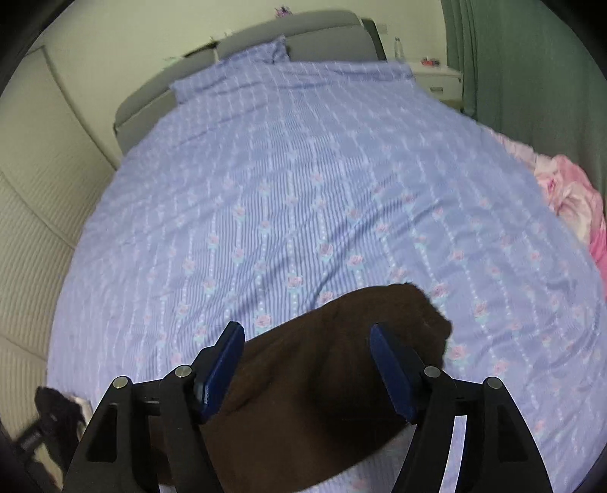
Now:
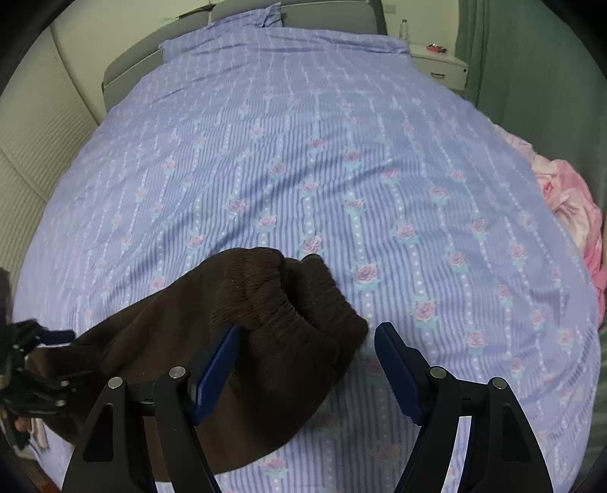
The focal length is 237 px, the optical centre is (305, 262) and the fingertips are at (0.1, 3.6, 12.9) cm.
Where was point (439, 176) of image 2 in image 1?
[472, 207]
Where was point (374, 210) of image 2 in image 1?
[434, 242]
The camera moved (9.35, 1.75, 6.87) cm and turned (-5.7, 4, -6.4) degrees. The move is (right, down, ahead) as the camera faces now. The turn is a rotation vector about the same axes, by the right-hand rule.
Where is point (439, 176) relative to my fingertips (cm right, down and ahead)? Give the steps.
Match in image 1: (472, 207)
Lens distortion: too large to triangulate
Depth by eye ≈ 25.5 cm
Right of the camera ≈ 17.4 cm
Down from the camera ≈ -11.1 cm
Offset = (right, down, depth) - fingertips = (17.4, -11.1, 25.5) - (0.1, 3.6, 12.9) = (17.3, -14.7, 12.6) cm
Would the fingertips close on that exact spot? no
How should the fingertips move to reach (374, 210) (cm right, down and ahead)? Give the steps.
Match in image 1: (434, 242)
Lens distortion: too large to triangulate
Depth by eye ≈ 24.1 cm
Right of the camera ≈ 7.4 cm
Down from the camera ≈ -5.5 cm
Offset = (right, down, depth) - fingertips = (7.4, -5.5, 24.1) - (0.1, 3.6, 12.9) = (7.3, -9.1, 11.2) cm
Would the fingertips close on that exact spot? no
